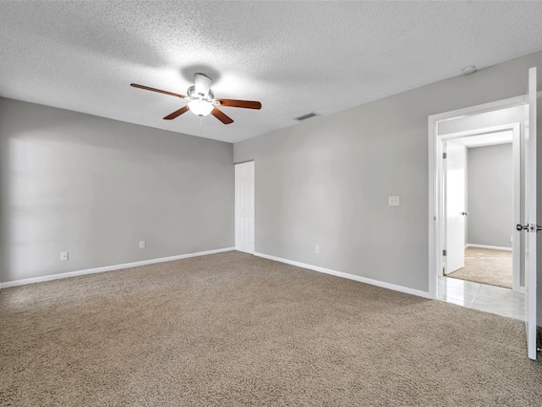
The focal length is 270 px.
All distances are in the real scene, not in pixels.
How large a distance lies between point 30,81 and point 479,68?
16.1ft

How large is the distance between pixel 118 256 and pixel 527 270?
17.0 ft

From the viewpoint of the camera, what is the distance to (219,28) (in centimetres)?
211

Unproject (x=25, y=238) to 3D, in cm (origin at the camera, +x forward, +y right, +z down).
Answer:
(372, -342, 48)

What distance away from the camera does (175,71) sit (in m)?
2.76

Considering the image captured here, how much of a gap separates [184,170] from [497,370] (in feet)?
16.9

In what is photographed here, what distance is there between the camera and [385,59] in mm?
2562

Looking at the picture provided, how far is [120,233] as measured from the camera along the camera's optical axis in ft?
14.9

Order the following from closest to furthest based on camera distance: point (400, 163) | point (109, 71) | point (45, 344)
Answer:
point (45, 344)
point (109, 71)
point (400, 163)

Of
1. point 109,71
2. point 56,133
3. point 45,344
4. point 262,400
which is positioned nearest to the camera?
point 262,400

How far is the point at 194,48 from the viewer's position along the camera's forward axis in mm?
2363

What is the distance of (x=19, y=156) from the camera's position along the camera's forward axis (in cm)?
368

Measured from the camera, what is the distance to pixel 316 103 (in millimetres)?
3724

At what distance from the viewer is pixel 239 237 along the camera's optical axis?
606 cm

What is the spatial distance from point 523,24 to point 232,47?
232 centimetres

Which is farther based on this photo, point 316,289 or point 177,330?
point 316,289

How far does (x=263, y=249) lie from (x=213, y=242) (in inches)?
46.7

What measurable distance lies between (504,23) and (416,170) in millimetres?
1539

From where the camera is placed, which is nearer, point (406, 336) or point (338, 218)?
point (406, 336)

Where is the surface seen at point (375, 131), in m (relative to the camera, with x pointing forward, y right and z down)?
(3.60, 1.42, -0.98)

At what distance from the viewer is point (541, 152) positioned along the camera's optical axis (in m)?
2.34

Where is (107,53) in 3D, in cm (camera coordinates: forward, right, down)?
(248, -152, -139)

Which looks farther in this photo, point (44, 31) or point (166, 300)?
point (166, 300)
